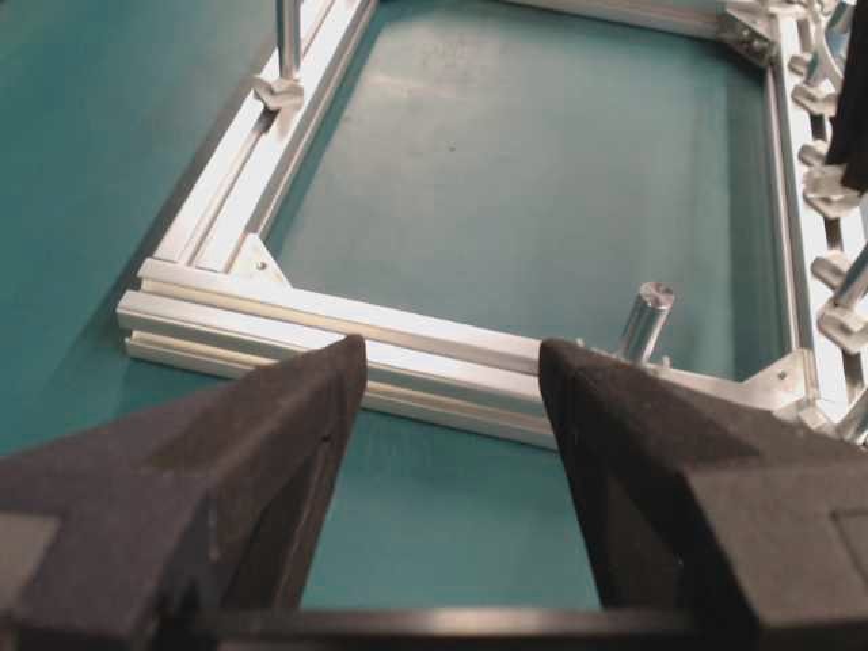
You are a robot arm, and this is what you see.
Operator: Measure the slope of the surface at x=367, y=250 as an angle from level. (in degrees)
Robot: 0
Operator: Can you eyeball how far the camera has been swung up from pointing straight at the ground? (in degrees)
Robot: 40
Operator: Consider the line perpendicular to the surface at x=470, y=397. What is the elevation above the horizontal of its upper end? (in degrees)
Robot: 3
